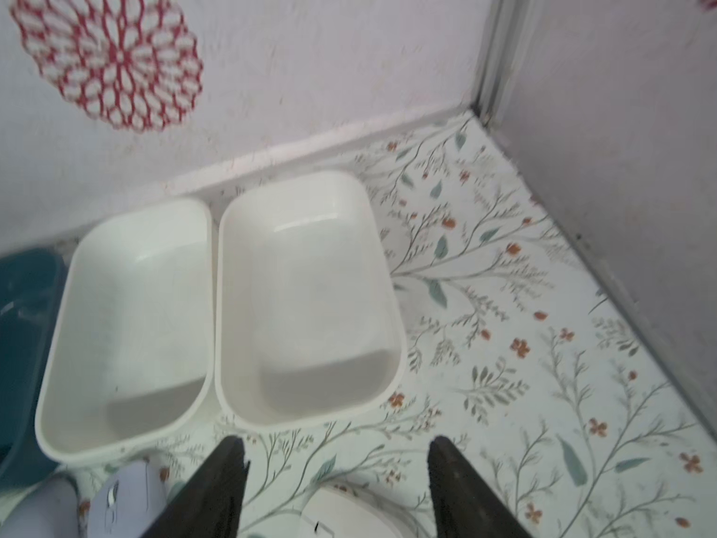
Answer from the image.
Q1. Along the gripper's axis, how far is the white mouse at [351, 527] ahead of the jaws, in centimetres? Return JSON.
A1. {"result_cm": 8.5}

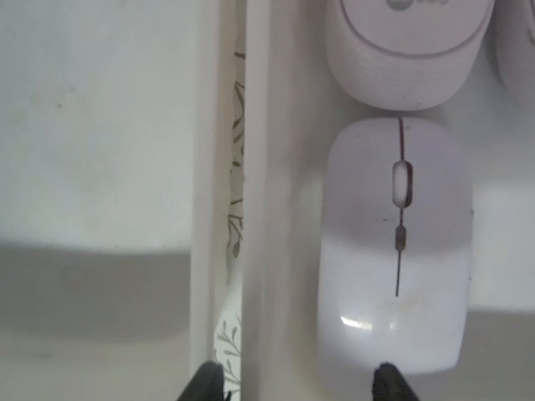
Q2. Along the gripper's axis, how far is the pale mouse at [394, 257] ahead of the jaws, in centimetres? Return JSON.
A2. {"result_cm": 3.8}

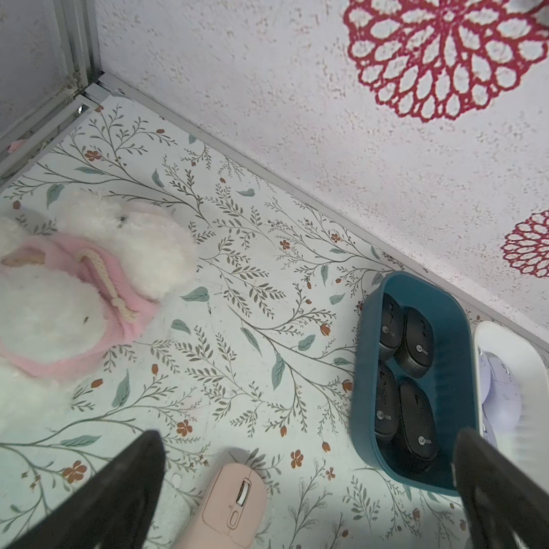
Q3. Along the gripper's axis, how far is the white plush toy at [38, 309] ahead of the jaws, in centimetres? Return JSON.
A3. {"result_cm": 7.2}

